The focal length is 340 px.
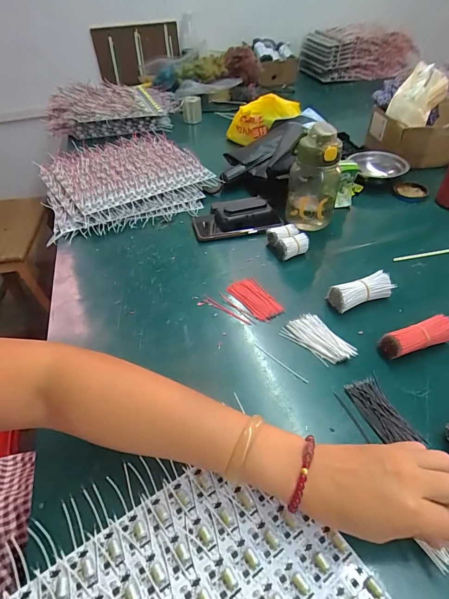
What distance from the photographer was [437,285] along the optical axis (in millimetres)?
512

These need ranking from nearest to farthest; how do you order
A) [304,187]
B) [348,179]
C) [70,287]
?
1. [70,287]
2. [304,187]
3. [348,179]

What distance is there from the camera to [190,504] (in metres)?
0.310

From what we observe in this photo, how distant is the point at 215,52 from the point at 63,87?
0.489 metres

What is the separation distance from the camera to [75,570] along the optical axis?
0.275 metres

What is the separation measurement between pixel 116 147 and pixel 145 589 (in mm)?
836

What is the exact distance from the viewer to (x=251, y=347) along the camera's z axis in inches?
17.36

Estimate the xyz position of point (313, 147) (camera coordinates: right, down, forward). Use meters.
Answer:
(0.140, -0.240, 0.534)

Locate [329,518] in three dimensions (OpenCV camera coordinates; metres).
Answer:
(0.082, 0.171, 0.264)

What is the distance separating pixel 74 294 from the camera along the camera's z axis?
0.503 m

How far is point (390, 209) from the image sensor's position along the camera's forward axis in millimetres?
679

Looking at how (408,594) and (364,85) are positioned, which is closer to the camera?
(408,594)

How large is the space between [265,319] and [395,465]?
0.819 ft

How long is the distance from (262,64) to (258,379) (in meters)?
1.070

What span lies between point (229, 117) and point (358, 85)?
19.34 inches

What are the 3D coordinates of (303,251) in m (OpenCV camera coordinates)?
(0.132, -0.081, 0.566)

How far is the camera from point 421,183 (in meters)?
0.700

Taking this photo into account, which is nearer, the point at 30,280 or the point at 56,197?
the point at 56,197

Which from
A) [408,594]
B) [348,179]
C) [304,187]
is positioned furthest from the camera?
[348,179]

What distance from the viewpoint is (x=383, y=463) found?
26.2 cm

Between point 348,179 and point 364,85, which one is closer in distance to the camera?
point 348,179

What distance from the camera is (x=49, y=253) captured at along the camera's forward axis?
116.7cm

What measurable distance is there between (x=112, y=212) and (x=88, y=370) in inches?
16.80
